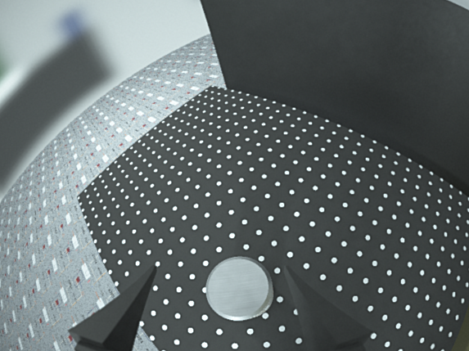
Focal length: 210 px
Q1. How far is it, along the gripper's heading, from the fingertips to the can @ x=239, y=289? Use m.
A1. approximately 0.059 m

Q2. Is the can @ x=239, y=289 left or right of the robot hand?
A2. right

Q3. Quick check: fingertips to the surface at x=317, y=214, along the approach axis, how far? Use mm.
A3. approximately 204 mm

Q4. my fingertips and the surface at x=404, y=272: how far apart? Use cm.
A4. approximately 33.5 cm

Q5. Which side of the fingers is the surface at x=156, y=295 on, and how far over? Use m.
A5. left: 0.114 m

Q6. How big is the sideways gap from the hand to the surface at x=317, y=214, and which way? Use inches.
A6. right: 6.7 in

